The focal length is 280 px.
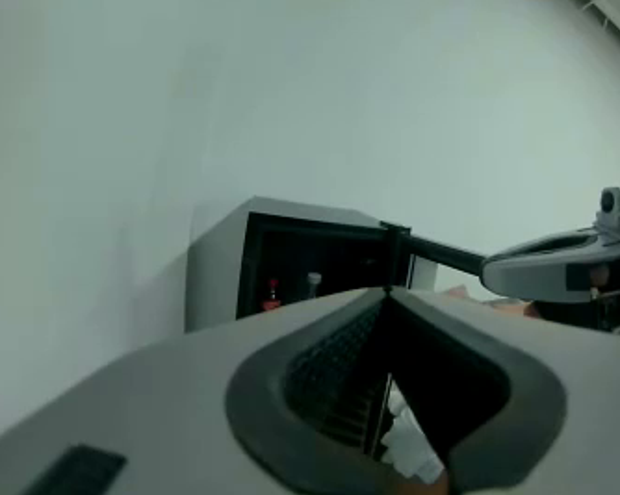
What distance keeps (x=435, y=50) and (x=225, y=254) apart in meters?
1.15

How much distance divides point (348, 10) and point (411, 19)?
283 millimetres

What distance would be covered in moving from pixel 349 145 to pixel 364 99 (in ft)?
0.61

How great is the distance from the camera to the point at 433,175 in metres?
1.03

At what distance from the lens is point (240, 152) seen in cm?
90.7

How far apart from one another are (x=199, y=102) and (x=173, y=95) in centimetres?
8.5

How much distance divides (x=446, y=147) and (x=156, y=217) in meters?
1.09

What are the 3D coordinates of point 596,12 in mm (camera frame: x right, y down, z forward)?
(2112, -1612, 868)

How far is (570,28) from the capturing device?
0.91 metres

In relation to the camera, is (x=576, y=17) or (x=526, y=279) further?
(x=576, y=17)

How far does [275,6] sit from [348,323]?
3.598 feet

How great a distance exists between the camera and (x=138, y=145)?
708 mm

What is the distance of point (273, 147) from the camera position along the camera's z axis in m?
0.92

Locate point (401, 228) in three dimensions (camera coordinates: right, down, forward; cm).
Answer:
(21.8, -3.8, 65.7)

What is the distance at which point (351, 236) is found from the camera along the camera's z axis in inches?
26.67

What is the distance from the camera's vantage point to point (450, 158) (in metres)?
1.02

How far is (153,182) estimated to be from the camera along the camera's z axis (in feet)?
2.72

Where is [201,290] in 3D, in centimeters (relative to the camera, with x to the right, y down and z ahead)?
(-37.4, 15.6, 102.0)

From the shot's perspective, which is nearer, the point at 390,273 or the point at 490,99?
the point at 390,273

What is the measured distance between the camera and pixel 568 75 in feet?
3.29

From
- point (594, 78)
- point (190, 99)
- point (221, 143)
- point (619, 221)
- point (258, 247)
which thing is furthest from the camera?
point (594, 78)

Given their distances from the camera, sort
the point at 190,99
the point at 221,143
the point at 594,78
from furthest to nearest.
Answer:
the point at 594,78, the point at 221,143, the point at 190,99
